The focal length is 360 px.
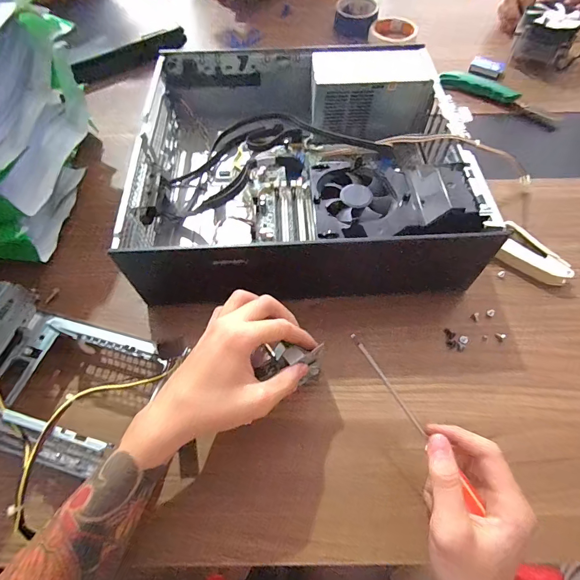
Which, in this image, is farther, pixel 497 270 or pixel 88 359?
pixel 497 270

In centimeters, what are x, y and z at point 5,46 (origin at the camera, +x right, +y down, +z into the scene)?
(-28.3, -24.2, 35.7)

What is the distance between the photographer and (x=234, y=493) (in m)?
0.321

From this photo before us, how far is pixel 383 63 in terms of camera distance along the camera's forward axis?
1.604ft

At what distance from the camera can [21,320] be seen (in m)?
0.369

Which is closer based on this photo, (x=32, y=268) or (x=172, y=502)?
(x=172, y=502)

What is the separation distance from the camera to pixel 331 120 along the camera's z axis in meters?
0.508

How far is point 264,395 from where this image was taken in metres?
0.265

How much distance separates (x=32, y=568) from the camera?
24.1 cm

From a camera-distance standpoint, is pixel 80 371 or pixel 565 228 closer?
pixel 80 371

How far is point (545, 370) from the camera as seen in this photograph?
0.367 meters

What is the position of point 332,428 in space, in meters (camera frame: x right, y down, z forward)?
(0.040, 0.130, 0.340)

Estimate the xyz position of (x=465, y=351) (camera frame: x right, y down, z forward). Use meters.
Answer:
(0.184, 0.064, 0.376)

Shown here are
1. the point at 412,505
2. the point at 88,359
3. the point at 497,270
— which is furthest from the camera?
the point at 497,270

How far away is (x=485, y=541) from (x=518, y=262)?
1.002 feet

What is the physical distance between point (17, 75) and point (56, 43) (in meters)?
0.068

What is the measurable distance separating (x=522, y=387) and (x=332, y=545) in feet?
0.772

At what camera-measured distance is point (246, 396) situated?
260 millimetres

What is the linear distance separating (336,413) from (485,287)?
226mm

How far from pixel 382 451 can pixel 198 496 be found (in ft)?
0.554

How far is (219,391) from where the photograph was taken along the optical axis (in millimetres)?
255

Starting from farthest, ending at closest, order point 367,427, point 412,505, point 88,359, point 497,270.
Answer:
point 497,270 → point 88,359 → point 367,427 → point 412,505

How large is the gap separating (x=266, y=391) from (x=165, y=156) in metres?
0.385
